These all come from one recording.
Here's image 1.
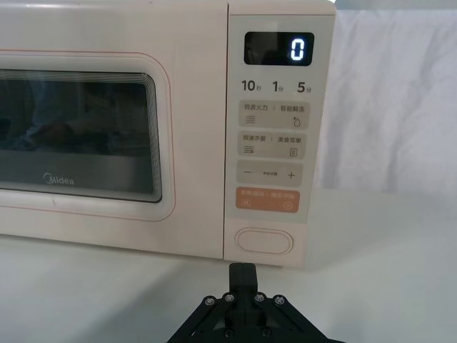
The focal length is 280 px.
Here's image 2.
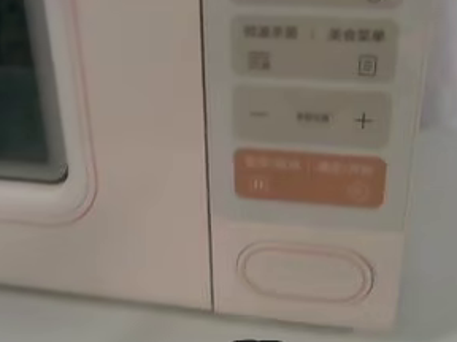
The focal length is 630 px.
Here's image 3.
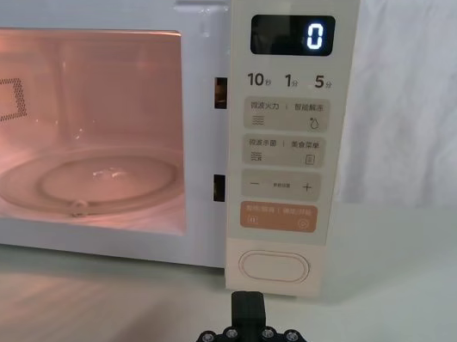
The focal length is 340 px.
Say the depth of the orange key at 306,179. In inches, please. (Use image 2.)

9.7

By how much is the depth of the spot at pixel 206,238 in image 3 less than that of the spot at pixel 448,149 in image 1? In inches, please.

9.3

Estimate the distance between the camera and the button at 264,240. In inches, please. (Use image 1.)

11.1

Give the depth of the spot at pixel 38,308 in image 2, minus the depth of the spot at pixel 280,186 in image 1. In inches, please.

2.2

